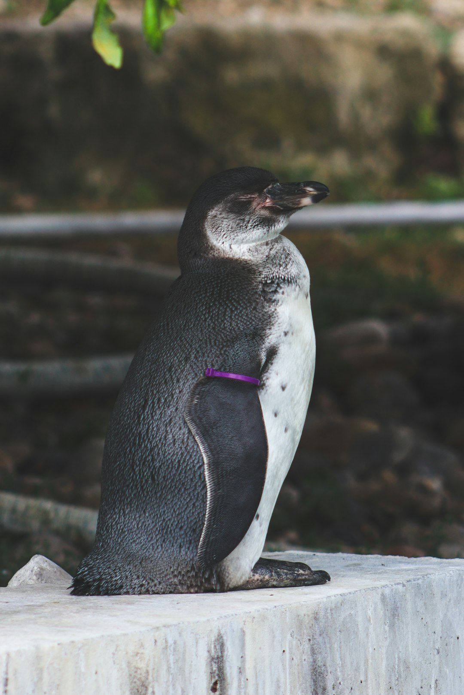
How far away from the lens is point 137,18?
71.6 feet

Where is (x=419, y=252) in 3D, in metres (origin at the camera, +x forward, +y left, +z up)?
(18.95, -1.88, 0.95)

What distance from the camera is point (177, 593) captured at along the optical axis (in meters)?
4.54

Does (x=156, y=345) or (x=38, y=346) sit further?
(x=38, y=346)

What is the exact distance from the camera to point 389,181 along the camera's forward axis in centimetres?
2314

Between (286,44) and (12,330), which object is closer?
(12,330)

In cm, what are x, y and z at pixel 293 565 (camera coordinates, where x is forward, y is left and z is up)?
(489, -16, -56)

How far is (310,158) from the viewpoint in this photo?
72.9 ft

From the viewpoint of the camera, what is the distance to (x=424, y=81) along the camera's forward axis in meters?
23.4

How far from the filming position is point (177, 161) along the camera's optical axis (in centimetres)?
2156

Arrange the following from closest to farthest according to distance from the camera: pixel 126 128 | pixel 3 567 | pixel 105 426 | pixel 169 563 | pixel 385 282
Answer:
pixel 169 563
pixel 3 567
pixel 105 426
pixel 385 282
pixel 126 128

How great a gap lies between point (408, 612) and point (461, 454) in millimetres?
7179

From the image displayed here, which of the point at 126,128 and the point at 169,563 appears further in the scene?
the point at 126,128

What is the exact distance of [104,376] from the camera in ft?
39.5

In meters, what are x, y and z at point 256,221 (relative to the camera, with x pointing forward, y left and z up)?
(4.85, -0.06, 0.32)

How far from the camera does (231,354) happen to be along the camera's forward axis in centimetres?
456

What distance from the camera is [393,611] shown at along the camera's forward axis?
4727 millimetres

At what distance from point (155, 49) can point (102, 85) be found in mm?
14841

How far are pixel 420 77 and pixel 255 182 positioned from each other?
18.8 meters

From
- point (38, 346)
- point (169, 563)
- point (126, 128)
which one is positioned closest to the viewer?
point (169, 563)

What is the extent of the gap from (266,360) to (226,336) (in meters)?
0.12

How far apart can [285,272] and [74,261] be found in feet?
36.2

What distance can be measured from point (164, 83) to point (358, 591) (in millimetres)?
16930
